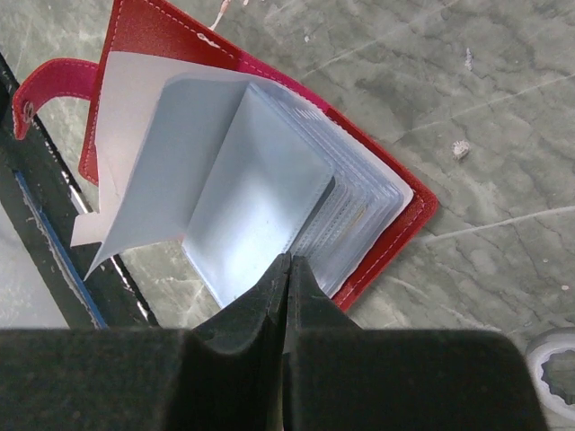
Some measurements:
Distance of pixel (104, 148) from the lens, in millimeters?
163 mm

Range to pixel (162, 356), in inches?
1.3 in

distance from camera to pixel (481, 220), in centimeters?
13.2 cm

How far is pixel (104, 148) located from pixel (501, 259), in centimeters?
15.9 cm

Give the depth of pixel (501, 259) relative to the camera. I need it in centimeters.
13.1 cm

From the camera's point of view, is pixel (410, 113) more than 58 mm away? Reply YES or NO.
YES

